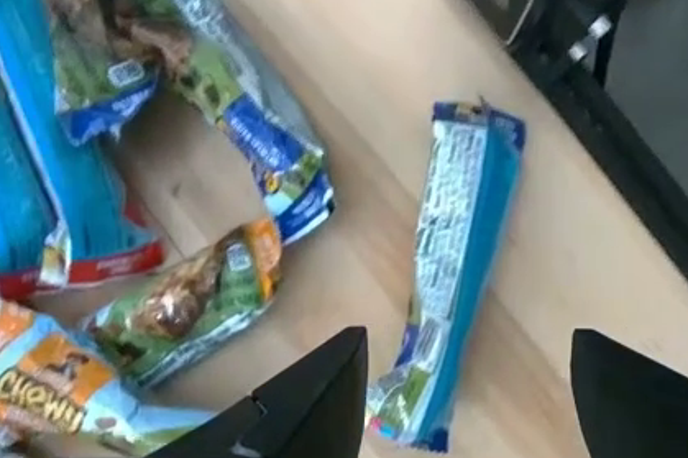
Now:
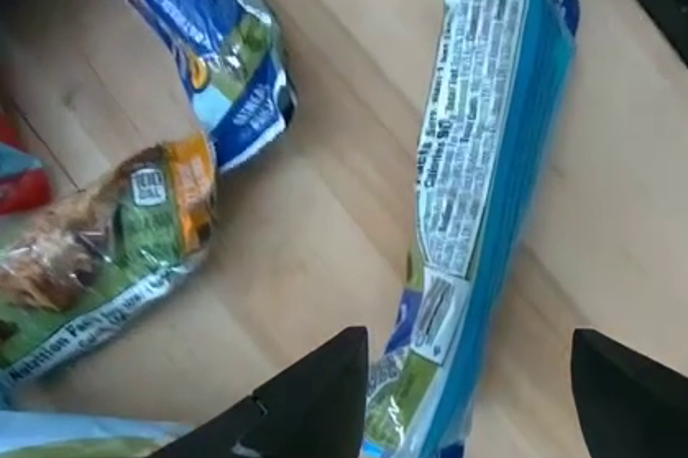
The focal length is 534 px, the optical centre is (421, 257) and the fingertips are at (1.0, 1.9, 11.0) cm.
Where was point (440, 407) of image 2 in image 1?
[431, 403]
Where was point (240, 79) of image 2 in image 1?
[299, 187]
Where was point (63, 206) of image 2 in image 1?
[182, 270]
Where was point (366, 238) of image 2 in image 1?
[381, 288]
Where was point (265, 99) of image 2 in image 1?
[315, 198]
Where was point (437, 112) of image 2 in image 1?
[429, 209]
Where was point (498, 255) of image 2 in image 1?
[469, 302]
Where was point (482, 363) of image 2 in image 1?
[459, 373]
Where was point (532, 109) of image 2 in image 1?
[491, 207]
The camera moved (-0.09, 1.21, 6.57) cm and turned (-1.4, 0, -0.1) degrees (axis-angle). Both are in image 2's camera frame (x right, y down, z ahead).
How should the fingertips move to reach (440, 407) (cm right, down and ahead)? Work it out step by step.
Match in image 1: (431, 403)
Lens distortion: small
Without the rotation = (431, 403) rotated by (1.4, 0, 0.1) degrees = (431, 389)
Shift in y = 389 - 407 = -18 px
Pixels from centre = 389 - 257 = 132 px
Depth = (focal length · move down - pixels from centre · move ahead) / shift = (534 · 1.21 - 132 · 6.57) / (-18) = (646.14 - 867.24) / (-18) = -221.1 / (-18) = 12.3 cm
Right of the camera = (x - centre x) · depth / focal length = (440 - 421) · 12.3 / 534 = 0.4 cm
Down from the camera = (y - centre y) · depth / focal length = (407 - 257) · 12.3 / 534 = 3.5 cm
Offset = (right, down, depth) - fingertips = (0.4, 3.5, 12.3) - (1.0, 1.9, 11.0) = (-0.6, 1.6, 1.3) cm
Would the fingertips close on that exact spot? no
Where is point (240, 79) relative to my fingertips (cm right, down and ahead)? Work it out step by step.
Match in image 1: (299, 187)
Lens distortion: small
Without the rotation = (299, 187) rotated by (1.4, 0, 0.1) degrees = (299, 173)
Shift in y = 173 - 79 = 94 px
Pixels from centre = 173 - 257 = -84 px
Depth = (focal length · move down - pixels from centre · move ahead) / shift = (534 · 1.21 - (-84) · 6.57) / 94 = (646.14 - (-551.88)) / 94 = 1198.02 / 94 = 12.7 cm
Right of the camera = (x - centre x) · depth / focal length = (240 - 421) · 12.7 / 534 = -4.3 cm
Down from the camera = (y - centre y) · depth / focal length = (79 - 257) · 12.7 / 534 = -4.2 cm
Offset = (right, down, depth) - fingertips = (-4.3, -4.2, 12.7) - (1.0, 1.9, 11.0) = (-5.3, -6.1, 1.7) cm
Would the fingertips close on that exact spot? no
